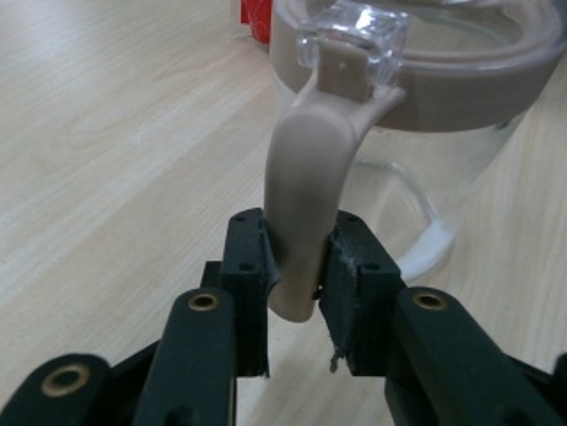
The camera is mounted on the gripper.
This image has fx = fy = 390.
Are the camera and the clasp separated by more than 56 mm? (yes/no)
Answer:
Yes.
In three-dimensional space, how far apart are the point at column 130, row 295 and the point at column 23, row 22?
Answer:
About 288 mm.
Checking: how far is the point at column 229, row 309 from my camera right now?
Answer:
About 67 mm.
